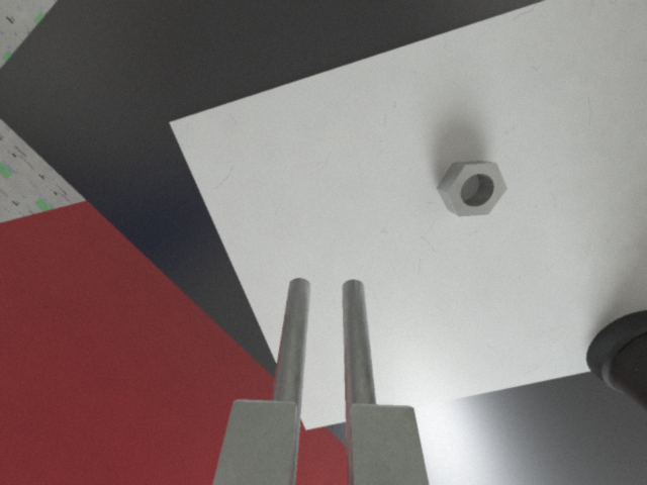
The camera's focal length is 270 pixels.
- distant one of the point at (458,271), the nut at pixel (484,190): the point at (458,271)
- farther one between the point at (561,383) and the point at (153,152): the point at (561,383)
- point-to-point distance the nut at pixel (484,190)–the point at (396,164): 7.1 cm
